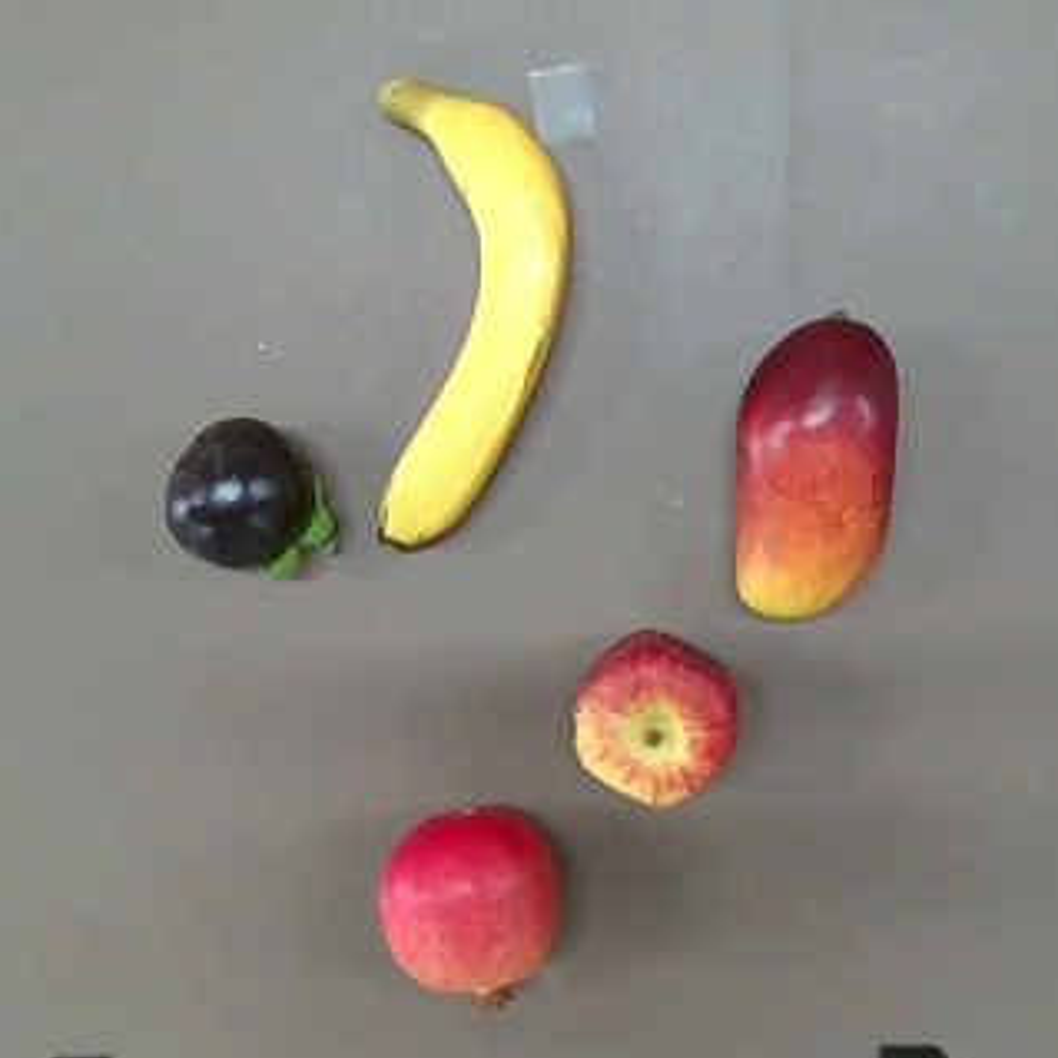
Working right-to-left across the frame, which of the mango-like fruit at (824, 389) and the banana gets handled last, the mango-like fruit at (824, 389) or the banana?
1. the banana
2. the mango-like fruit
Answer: 1.
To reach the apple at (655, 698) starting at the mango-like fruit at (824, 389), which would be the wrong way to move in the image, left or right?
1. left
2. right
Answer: 2.
